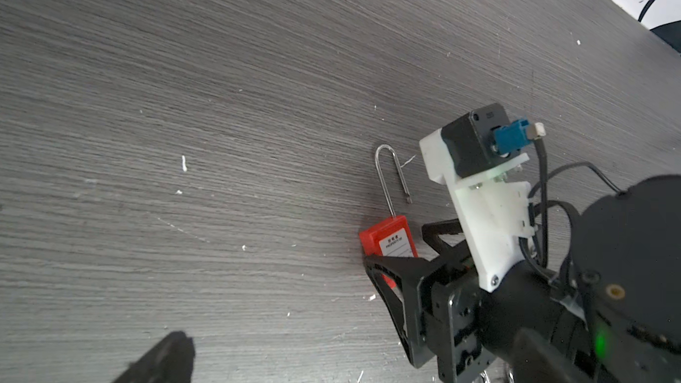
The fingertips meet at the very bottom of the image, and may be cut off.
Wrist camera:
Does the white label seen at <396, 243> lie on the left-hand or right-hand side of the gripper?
right
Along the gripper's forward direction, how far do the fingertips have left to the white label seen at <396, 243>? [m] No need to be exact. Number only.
0.15
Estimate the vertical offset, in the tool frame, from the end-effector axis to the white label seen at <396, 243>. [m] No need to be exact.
down: 0.09
